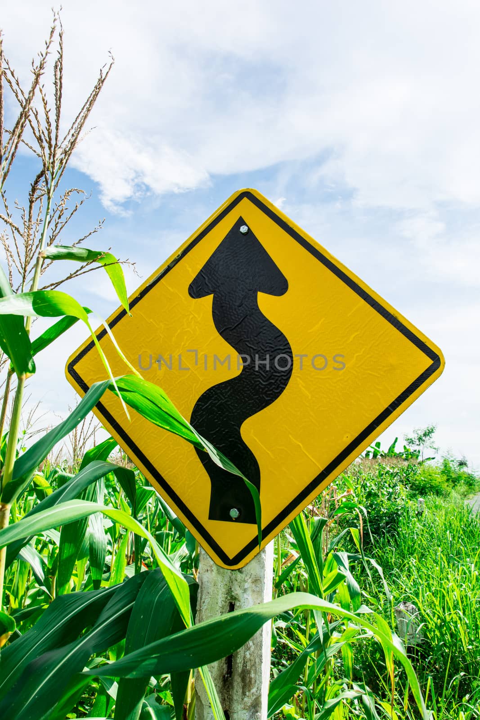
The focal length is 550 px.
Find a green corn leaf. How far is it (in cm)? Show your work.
Position in the image: (177, 425)
Endpoints: (123, 376), (261, 510)
Span in pixels = sqrt((261 - 123)^2 + (510 - 376)^2) = 192 px
Actual span: about 35.4 cm
Depth = focal length * actual span / span in pixels = 550 * 35.4 / 192 = 101.4 cm
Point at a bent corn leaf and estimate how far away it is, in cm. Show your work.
Position in the image: (93, 258)
Endpoints: (54, 245), (124, 282)
Span in pixels = sqrt((124 - 54)^2 + (282 - 245)^2) = 79 px
Actual span: about 14.5 cm
Depth = focal length * actual span / span in pixels = 550 * 14.5 / 79 = 100.9 cm
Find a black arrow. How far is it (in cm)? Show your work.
Position in the image: (257, 360)
Endpoints: (231, 520), (242, 219)
Span in pixels = sqrt((242 - 231)^2 + (520 - 219)^2) = 301 px
Actual span: about 68.5 cm
Depth = focal length * actual span / span in pixels = 550 * 68.5 / 301 = 125.2 cm
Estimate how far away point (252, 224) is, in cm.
133.2
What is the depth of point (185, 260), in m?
1.354
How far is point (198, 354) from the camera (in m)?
1.282
